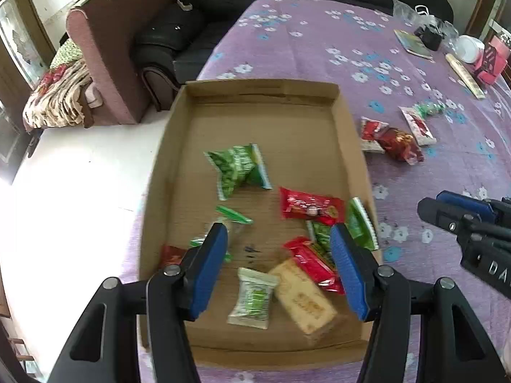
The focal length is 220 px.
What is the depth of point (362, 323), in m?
0.164
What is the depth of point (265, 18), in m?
0.420
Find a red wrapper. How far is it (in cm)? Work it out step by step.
Position in the image: (327, 210)
Edges: (309, 219), (314, 194)
Size in the image = √((314 - 309)² + (219 - 194)²) = 25 px
Actual size ≈ 2.4 cm
Distance = focal length × actual size / size in the image = 220 × 2.4 / 25 = 21.1 cm
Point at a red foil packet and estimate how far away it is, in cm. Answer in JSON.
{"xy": [399, 143], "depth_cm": 23.5}
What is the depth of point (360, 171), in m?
0.214
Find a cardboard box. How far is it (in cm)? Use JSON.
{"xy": [301, 123], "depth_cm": 27.0}
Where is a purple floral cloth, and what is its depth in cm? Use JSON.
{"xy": [312, 40], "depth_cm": 38.0}
